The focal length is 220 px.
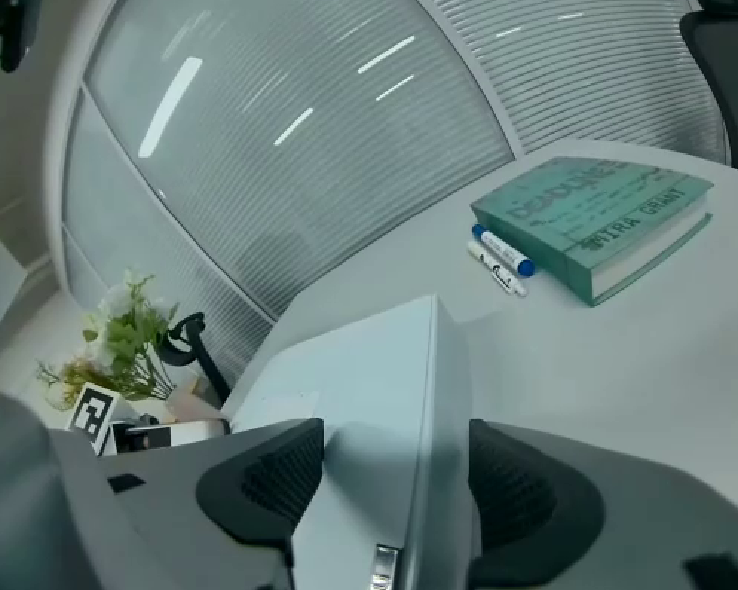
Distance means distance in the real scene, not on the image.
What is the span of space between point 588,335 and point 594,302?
26 mm

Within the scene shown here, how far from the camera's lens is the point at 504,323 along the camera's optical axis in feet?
0.568

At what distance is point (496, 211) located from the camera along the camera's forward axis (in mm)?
249

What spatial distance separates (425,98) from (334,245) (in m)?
0.524

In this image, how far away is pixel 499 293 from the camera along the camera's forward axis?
20.2 centimetres

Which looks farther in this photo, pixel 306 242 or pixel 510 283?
pixel 306 242

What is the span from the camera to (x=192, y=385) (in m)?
1.258

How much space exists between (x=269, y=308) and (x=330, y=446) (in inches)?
37.68

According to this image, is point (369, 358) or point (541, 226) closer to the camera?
point (369, 358)

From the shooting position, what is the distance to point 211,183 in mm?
698

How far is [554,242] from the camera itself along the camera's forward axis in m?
0.146

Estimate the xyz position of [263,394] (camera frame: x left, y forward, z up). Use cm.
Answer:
(10.8, 20.7, -9.9)

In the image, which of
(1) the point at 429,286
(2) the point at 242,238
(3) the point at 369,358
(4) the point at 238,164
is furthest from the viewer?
(2) the point at 242,238

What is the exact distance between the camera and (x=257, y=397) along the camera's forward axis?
21.0 cm

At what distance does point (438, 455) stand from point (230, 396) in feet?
2.010

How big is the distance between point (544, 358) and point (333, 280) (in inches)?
23.00

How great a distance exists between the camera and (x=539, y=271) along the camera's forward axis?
7.23 inches

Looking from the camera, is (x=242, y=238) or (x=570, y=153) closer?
(x=570, y=153)

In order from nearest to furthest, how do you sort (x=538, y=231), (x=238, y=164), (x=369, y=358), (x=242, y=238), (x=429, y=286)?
(x=369, y=358), (x=538, y=231), (x=429, y=286), (x=238, y=164), (x=242, y=238)

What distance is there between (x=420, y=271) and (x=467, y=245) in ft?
0.266

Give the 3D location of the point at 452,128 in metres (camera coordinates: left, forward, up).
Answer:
(-0.217, 0.518, 0.461)

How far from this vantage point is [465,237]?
1.118ft

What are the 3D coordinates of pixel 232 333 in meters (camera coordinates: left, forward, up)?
(0.735, 1.113, -0.198)
